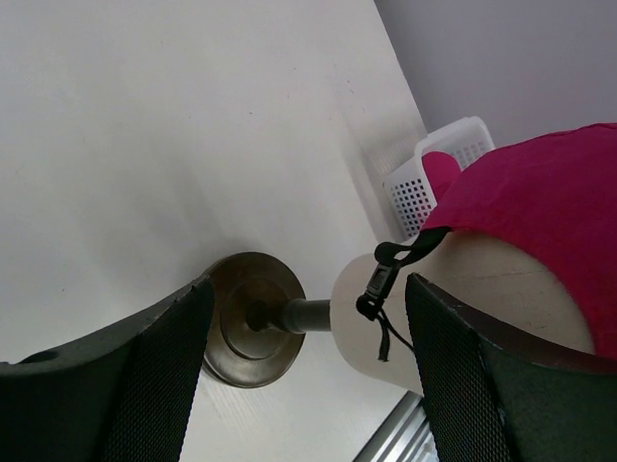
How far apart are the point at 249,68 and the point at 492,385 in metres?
0.541

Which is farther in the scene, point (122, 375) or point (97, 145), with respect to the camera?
point (97, 145)

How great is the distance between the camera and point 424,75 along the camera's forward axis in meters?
0.829

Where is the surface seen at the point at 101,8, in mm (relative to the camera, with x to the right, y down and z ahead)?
(-224, -241, 429)

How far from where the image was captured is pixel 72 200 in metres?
0.377

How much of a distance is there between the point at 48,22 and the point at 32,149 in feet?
0.443

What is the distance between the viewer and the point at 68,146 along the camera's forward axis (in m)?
0.384

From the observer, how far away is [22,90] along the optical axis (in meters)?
0.369

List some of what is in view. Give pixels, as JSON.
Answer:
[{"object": "black strap buckle", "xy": [385, 278]}]

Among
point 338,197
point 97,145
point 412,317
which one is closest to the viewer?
point 412,317

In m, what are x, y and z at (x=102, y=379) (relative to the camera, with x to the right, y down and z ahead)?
(-0.037, 0.027, 0.071)

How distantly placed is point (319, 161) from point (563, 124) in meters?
0.466

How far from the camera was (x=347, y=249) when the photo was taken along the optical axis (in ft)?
1.947

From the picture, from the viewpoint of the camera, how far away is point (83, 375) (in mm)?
65

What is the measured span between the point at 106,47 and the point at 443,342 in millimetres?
467

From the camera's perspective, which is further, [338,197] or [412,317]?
[338,197]

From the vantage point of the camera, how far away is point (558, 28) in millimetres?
651

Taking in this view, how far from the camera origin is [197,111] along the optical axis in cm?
47.9
